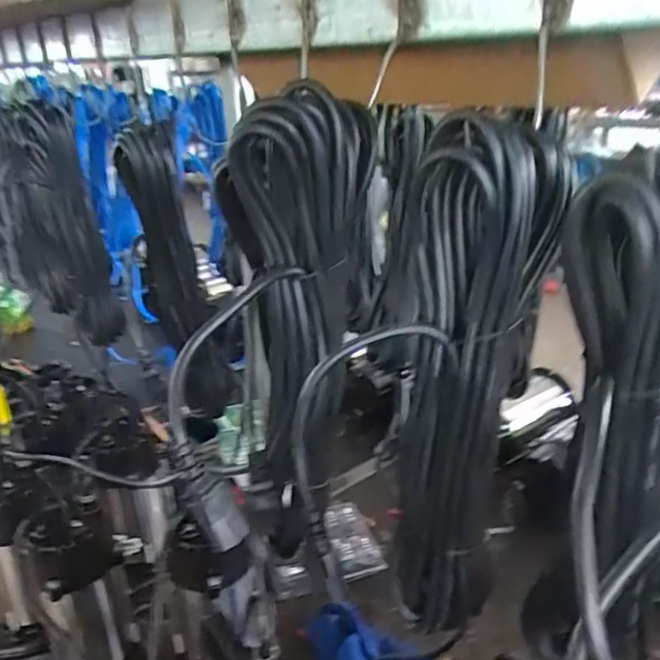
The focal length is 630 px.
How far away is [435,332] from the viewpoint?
0.36m

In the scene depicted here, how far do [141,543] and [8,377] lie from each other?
0.69 meters

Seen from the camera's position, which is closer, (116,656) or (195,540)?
(195,540)

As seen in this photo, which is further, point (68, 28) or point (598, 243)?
point (68, 28)

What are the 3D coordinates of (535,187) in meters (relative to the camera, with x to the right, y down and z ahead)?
(0.108, -0.075, 0.330)

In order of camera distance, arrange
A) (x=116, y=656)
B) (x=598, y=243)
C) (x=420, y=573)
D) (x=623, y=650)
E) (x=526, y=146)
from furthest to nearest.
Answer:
(x=116, y=656) > (x=420, y=573) > (x=623, y=650) > (x=526, y=146) > (x=598, y=243)

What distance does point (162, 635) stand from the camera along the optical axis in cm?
86.9

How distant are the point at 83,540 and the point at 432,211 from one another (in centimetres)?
53.9

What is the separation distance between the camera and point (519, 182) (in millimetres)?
322

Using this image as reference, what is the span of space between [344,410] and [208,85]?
661 mm

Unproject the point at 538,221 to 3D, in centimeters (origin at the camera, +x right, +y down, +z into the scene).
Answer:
(11.4, -5.9, 34.2)

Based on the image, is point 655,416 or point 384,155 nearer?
point 655,416

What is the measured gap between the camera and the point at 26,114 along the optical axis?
2.554 feet

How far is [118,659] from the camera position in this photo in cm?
74.7

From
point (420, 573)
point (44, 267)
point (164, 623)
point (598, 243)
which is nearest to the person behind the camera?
point (598, 243)

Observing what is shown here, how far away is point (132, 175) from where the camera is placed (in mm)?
631

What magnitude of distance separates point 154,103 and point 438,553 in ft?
3.66

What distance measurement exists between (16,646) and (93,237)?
0.55 m

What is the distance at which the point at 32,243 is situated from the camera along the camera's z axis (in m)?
0.99

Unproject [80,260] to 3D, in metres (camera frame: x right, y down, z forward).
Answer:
(-0.391, -0.109, 0.982)

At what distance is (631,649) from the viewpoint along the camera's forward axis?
38.8 cm

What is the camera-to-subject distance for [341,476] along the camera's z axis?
1.14 metres

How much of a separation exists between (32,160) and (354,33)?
23.09 inches
